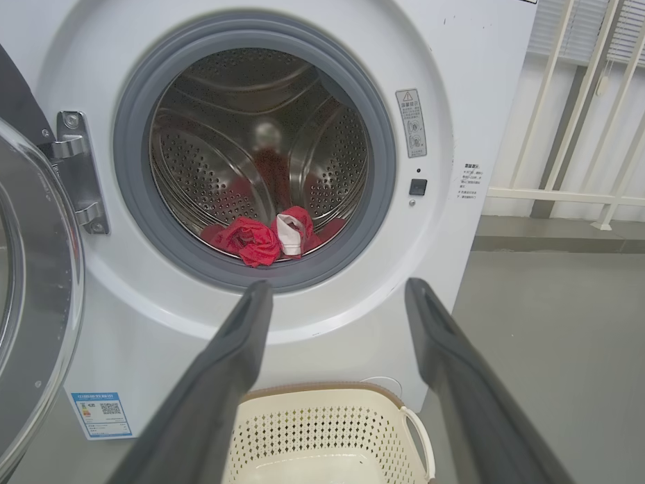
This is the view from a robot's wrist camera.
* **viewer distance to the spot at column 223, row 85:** 28.0 inches
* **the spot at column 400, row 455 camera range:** 20.1 inches
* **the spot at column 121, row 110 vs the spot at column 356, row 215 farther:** the spot at column 356, row 215
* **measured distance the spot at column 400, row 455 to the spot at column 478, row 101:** 20.8 inches
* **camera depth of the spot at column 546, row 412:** 27.6 inches
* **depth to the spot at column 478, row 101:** 16.3 inches
